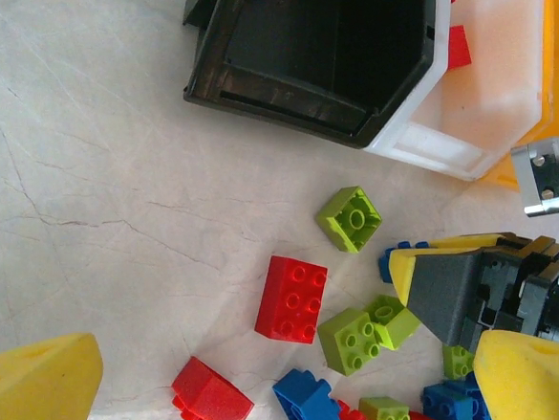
Which is farther from the spot the photo was taken from, the red brick at (291, 299) or the point at (93, 211)?
Answer: red brick at (291, 299)
depth of the point at (101, 49)
[cm] Leave out the unit.
Answer: 19.3
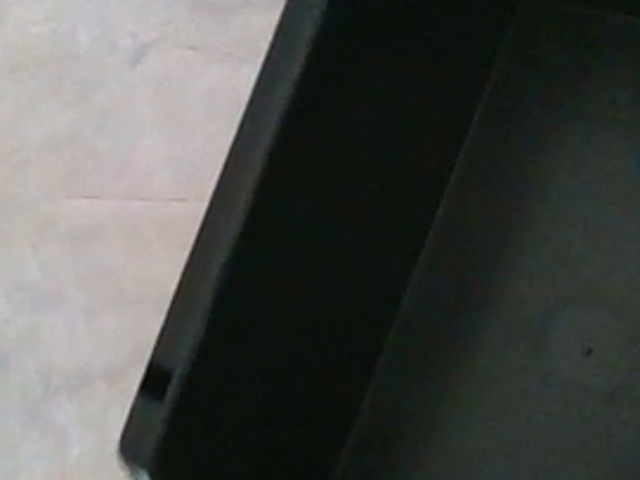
Which is farther from the spot the photo was taken from, the black rectangular plastic bin at (251, 322) or the point at (572, 76)?
Answer: point at (572, 76)
depth of the point at (638, 159)
[cm] Leave out the unit.
Answer: 21.9
